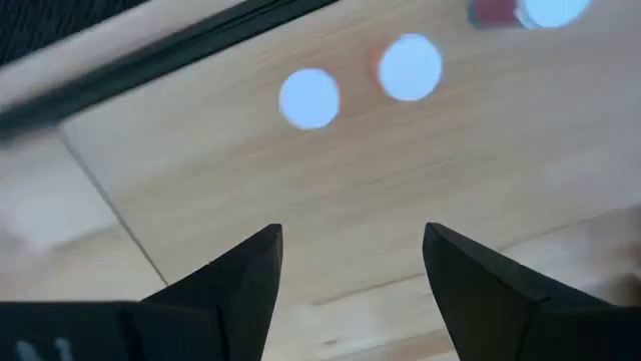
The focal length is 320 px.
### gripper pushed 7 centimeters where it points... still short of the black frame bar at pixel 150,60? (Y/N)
Y

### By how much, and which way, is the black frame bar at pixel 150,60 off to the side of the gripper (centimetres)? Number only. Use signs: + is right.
-11.9

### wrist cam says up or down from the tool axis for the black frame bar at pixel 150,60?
up

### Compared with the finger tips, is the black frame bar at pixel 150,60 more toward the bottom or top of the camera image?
top

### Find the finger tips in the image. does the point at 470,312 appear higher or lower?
lower

